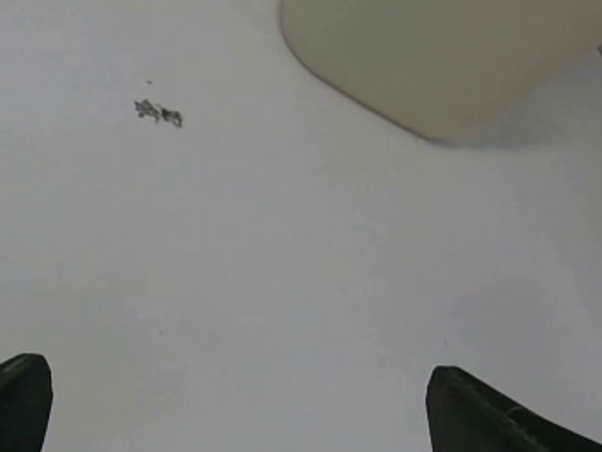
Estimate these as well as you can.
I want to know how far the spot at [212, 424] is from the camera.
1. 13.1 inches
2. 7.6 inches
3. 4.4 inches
1. 13.1 inches
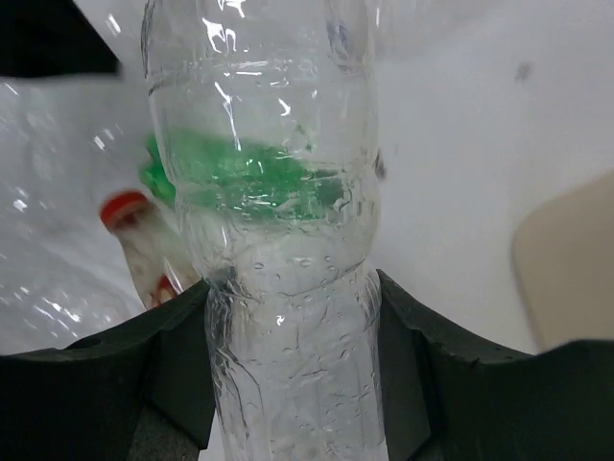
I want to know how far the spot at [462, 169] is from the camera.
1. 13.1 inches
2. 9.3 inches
1. 13.1 inches
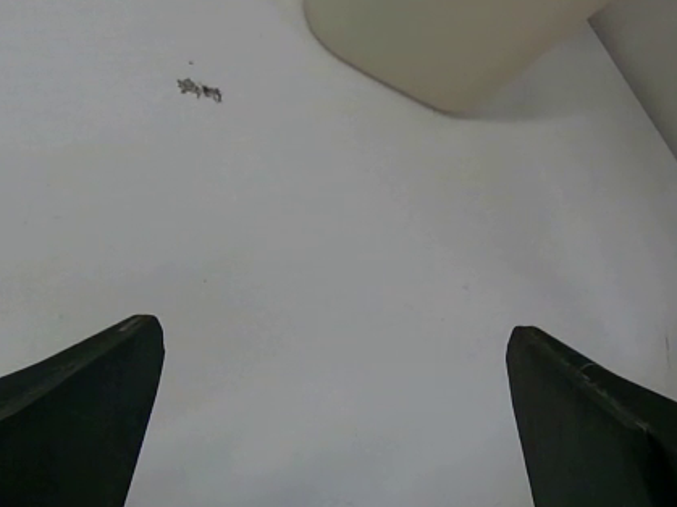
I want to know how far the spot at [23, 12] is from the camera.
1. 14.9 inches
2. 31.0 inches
1. 14.9 inches
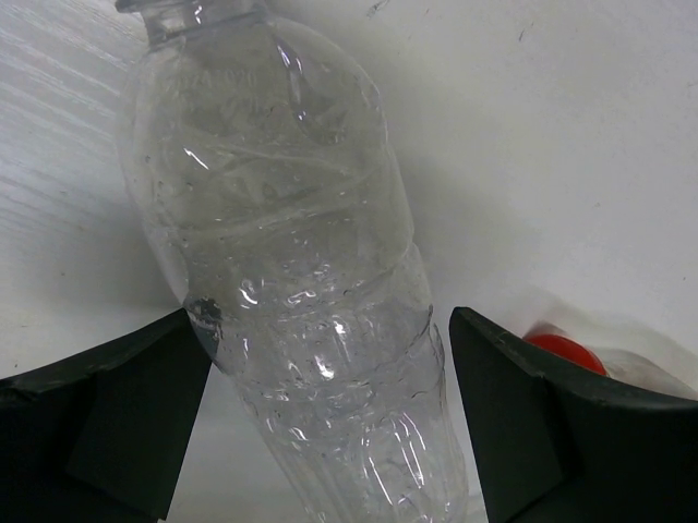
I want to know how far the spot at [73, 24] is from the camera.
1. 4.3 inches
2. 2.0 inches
1. 4.3 inches
